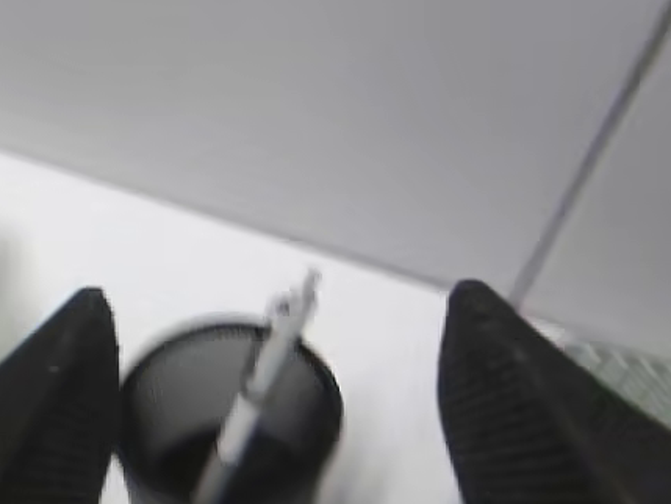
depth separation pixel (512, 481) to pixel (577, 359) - 27.2 cm
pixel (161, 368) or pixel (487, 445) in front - pixel (487, 445)
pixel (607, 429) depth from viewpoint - 8.3 cm
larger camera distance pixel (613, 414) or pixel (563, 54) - pixel (563, 54)
